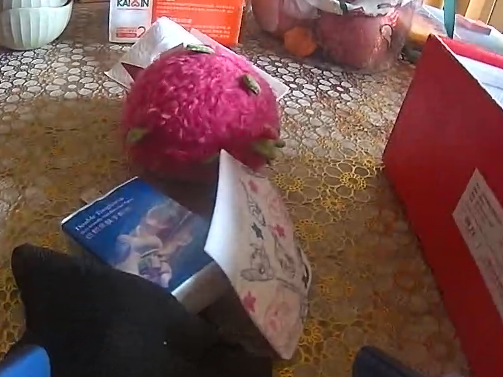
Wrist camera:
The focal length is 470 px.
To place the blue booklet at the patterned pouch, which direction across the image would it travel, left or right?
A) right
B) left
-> A) right
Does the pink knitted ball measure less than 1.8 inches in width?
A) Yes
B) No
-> B) No
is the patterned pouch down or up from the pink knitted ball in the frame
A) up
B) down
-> B) down
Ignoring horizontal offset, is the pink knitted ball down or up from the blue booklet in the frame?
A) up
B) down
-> A) up
